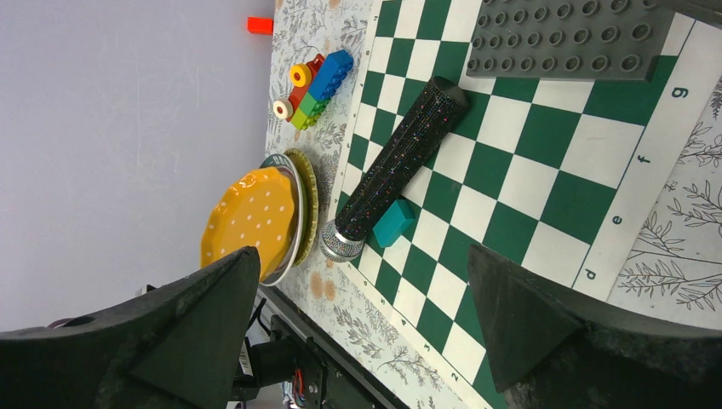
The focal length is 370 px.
If the camera were rotated 180 degrees about its viewing axis, would the black glittery cylinder at x=439, y=106 appear to the left of the gripper?
=> yes
During a left-to-right gripper sweep in the camera's view, is the black glittery cylinder at x=439, y=106 reached after or before the gripper's present spot?
=> after
